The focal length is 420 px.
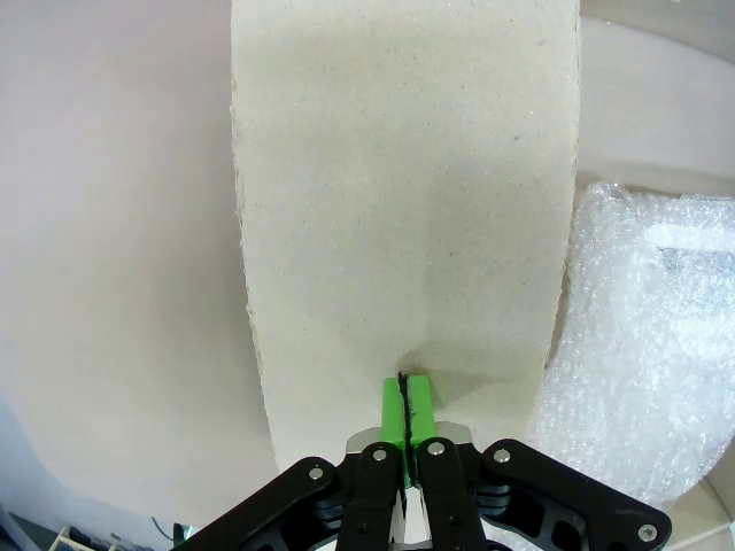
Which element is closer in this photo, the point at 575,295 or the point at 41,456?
the point at 575,295

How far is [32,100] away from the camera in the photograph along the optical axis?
20.9cm

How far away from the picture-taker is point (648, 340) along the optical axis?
0.783 feet

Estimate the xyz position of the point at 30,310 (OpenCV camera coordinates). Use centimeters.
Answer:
(-29.3, 2.6, 27.8)

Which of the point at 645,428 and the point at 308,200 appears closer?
the point at 308,200

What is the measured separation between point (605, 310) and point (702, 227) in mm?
89

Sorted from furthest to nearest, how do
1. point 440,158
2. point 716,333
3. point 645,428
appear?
point 645,428 > point 716,333 > point 440,158

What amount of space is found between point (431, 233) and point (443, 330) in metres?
0.035

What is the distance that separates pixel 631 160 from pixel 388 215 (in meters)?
0.174

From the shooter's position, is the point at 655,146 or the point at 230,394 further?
the point at 230,394

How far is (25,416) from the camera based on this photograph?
13.27 inches

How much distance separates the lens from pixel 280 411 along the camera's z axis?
16.1cm

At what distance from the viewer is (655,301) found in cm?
22.7

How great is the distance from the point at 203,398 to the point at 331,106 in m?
0.252

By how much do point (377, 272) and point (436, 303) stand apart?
0.023m

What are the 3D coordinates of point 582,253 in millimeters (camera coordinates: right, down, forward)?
(130, -17, 227)

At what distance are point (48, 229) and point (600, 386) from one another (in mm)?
422

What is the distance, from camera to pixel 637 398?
25.7 centimetres

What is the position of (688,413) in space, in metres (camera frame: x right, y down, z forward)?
(0.267, 0.110, 0.258)

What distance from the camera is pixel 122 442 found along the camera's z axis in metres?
0.326

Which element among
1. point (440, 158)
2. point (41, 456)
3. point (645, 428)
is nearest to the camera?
point (440, 158)

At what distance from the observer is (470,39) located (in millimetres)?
106

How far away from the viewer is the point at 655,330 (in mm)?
235
